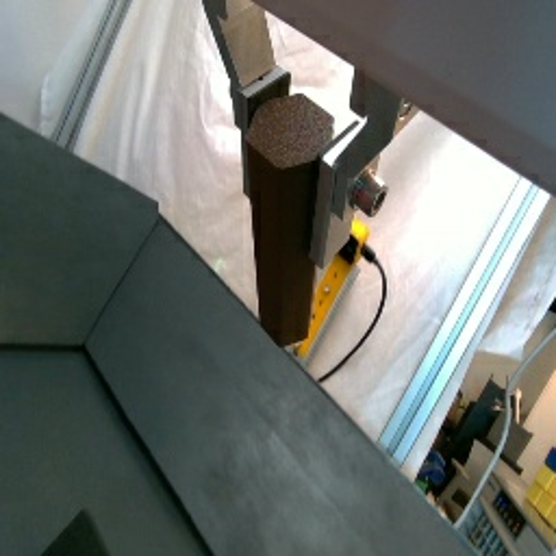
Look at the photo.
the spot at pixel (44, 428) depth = 341 mm
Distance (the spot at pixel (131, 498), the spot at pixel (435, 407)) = 396 mm
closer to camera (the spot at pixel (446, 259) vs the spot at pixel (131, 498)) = the spot at pixel (131, 498)
